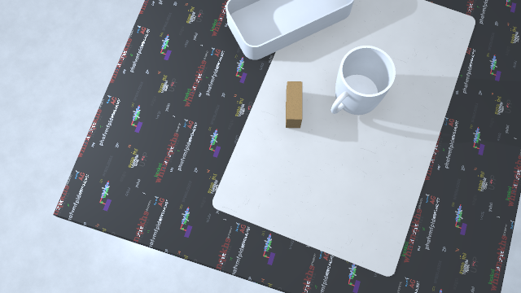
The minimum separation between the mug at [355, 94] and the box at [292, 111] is 0.050 m.
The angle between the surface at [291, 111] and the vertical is 89°.
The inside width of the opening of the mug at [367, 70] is 0.086 m.
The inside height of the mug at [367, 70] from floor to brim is 0.103 m.
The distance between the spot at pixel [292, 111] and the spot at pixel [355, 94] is 0.115 m.
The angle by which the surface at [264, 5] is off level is 0°.
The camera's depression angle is 74°.
